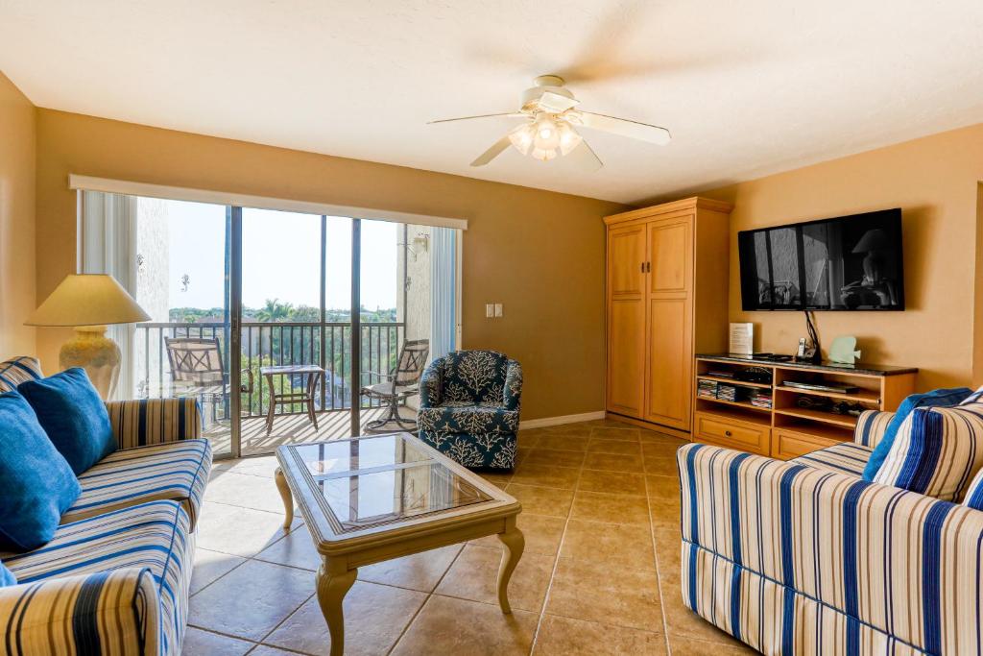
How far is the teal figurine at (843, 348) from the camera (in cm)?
356.2
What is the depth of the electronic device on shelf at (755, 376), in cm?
388.7
